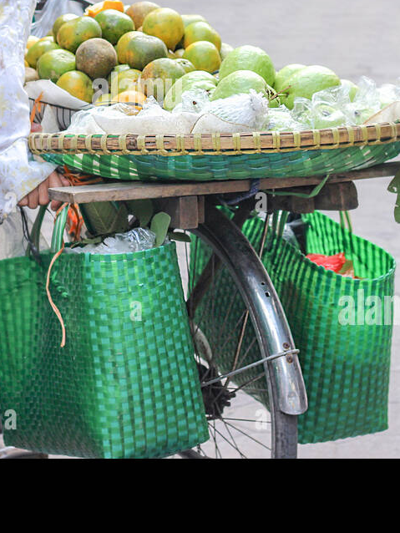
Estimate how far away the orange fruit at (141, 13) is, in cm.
320.1
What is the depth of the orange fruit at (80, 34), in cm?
306.2
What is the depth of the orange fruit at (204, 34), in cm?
310.5
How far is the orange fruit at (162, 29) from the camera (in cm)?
307.0
